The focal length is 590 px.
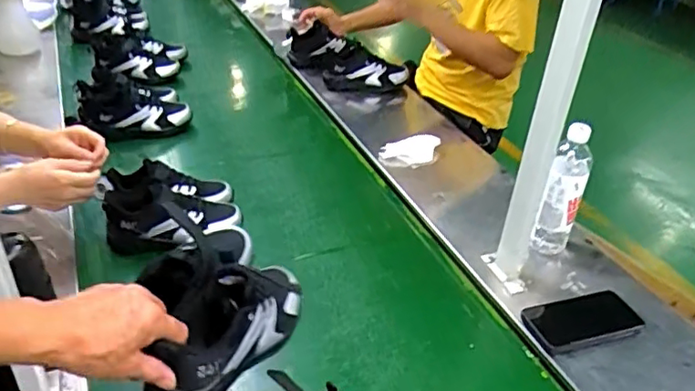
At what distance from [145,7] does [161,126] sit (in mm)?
792

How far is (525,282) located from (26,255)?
0.684 m

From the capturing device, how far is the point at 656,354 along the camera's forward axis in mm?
789

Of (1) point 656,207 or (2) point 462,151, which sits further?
(1) point 656,207

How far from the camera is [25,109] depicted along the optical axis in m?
1.689

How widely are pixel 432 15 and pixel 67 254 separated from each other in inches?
37.93

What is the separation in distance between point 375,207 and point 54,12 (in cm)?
128.1

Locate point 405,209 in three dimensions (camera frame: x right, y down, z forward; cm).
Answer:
(10.9, 2.7, 110.1)

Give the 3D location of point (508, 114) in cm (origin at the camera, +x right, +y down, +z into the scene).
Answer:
(43.0, -21.6, 156.4)

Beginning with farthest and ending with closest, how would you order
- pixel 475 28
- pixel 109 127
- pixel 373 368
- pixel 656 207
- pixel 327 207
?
pixel 656 207, pixel 475 28, pixel 109 127, pixel 327 207, pixel 373 368

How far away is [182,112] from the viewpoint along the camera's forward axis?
1280 millimetres

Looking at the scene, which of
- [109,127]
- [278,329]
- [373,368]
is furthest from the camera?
[109,127]

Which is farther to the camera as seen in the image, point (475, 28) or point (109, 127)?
point (475, 28)

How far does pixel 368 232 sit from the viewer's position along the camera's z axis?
104.6cm

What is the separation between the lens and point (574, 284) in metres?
0.918

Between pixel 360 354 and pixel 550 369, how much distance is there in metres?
0.258

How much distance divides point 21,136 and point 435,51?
1044mm

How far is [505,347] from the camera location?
831 millimetres

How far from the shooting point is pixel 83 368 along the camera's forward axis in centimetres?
47.9

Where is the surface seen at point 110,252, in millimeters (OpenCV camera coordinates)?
(-395, 95, 977)

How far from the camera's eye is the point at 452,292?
3.015 ft

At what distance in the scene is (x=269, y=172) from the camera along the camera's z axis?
3.839ft

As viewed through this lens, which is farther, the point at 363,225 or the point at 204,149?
the point at 204,149
